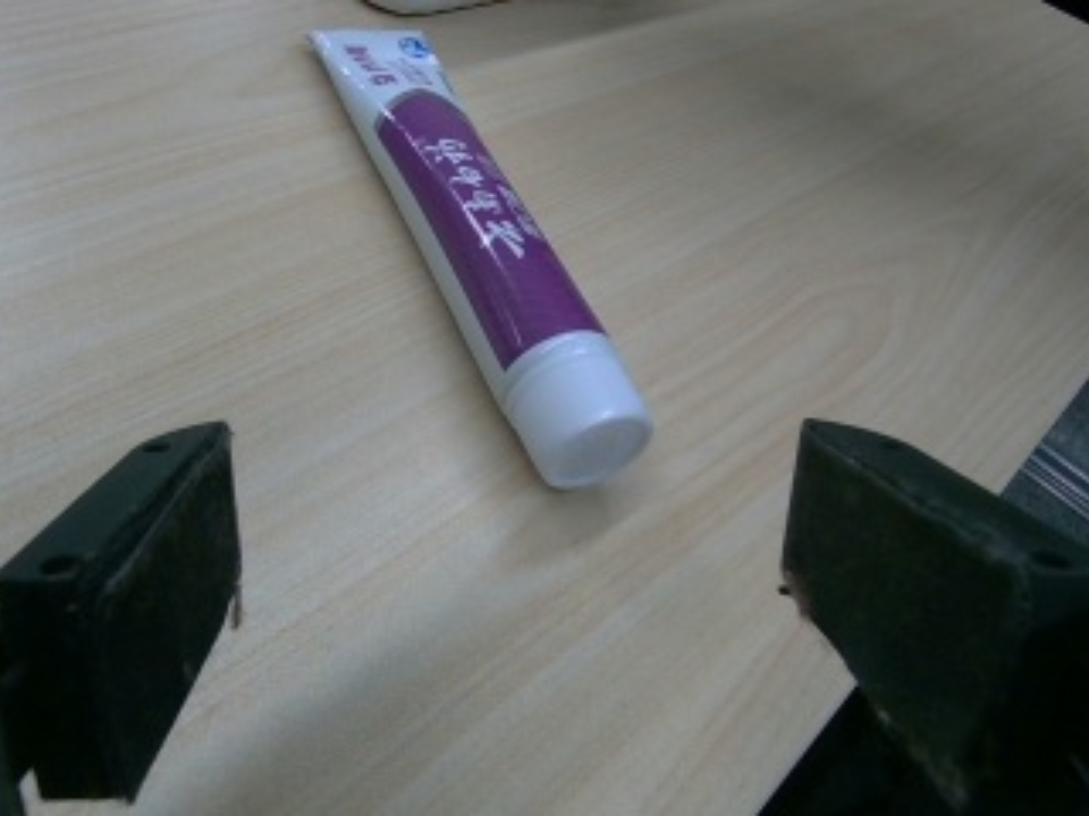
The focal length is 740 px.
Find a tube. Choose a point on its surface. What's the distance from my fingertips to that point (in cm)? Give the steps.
Where the fingertips would meet: at (519, 457), depth: about 11.4 cm
Tube: at (542, 351), depth: about 16.1 cm
Forward = object depth - fingertip depth = 16.1 - 11.4 = 4.7 cm
Right of the fingertips: about 0.9 cm
Down from the fingertips: about -2.0 cm
Distance = sqrt(forward^2 + right^2 + down^2) = sqrt(4.7^2 + 0.9^2 + (-2.0)^2) = 5.2 cm
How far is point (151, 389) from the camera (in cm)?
16.9
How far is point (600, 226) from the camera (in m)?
0.24
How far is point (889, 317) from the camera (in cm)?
24.0
